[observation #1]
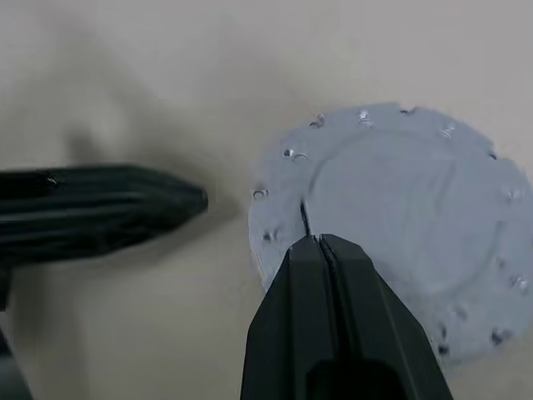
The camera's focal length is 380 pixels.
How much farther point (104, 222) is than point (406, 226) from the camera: 0.022 m.
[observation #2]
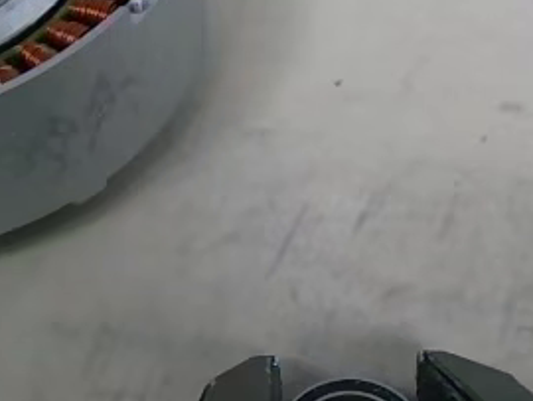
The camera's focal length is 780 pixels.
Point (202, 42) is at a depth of 0.137 m.
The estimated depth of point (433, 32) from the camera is 0.145 m.
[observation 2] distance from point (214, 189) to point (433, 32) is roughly 0.051 m
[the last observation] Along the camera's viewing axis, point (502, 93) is 0.135 m out.
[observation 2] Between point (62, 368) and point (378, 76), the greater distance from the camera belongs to point (378, 76).
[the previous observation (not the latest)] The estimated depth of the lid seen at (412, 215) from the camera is 0.111 m.
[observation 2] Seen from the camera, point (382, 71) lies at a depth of 0.140 m.
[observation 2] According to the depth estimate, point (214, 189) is 0.126 m from the camera.
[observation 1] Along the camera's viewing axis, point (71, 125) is 0.198 m out.
